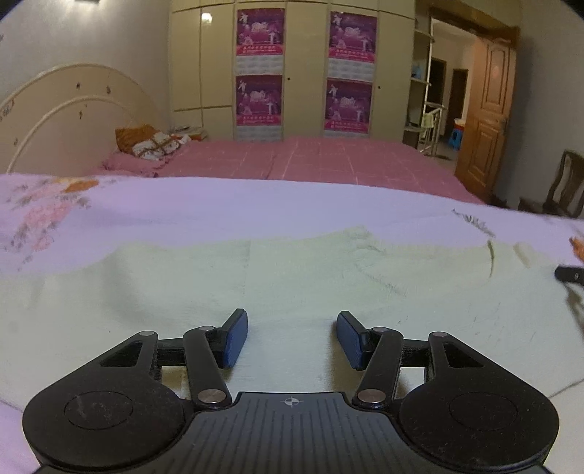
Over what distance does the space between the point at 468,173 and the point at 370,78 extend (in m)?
1.726

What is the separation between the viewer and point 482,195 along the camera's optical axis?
238.1 centimetres

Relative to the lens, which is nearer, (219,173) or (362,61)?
(219,173)

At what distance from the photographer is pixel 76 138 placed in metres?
0.904

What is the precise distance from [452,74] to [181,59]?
5152 millimetres

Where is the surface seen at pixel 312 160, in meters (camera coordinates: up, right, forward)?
(0.424, 0.085, 1.171)

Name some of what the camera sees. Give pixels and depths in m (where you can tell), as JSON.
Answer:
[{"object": "pale green garment", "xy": [292, 277]}, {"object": "pink cover", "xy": [310, 157], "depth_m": 1.216}, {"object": "lilac floral bedspread", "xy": [219, 208]}, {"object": "chair", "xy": [564, 182]}, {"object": "cream headboard", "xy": [73, 109]}, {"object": "wooden door", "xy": [489, 120], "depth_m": 2.079}]

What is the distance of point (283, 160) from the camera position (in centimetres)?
118.4

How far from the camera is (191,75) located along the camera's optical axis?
1.789 metres

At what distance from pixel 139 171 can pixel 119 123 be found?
0.488 m

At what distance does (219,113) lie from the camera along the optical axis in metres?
2.020

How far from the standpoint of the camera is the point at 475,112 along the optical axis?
2345 mm

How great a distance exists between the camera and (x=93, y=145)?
105.2 cm

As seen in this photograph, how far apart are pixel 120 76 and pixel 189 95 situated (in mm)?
828

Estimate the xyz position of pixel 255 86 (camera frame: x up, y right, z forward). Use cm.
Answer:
(137.6, -30.8, 189.5)

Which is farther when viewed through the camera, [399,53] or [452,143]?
[452,143]

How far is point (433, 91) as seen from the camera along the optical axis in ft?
13.766
